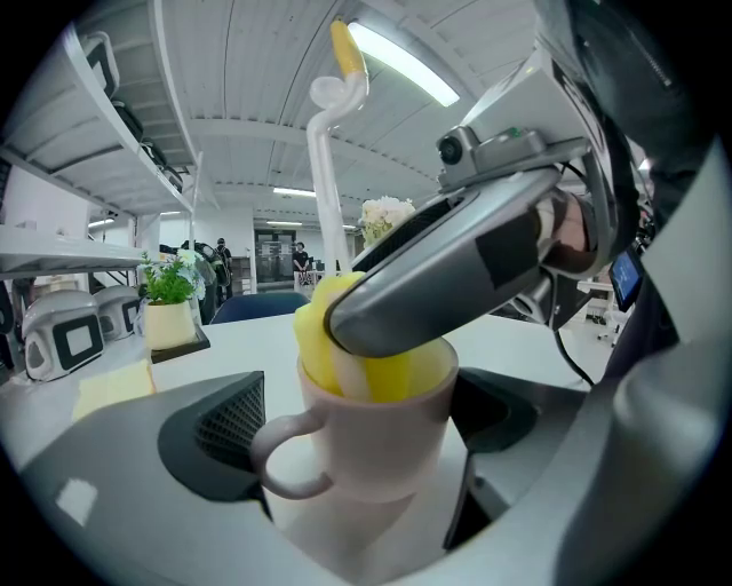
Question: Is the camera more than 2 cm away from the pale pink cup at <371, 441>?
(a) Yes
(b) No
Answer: (a) Yes

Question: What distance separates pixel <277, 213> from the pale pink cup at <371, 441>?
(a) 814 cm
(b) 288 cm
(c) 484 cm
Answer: (c) 484 cm

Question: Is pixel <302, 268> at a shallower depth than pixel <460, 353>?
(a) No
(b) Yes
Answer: (a) No

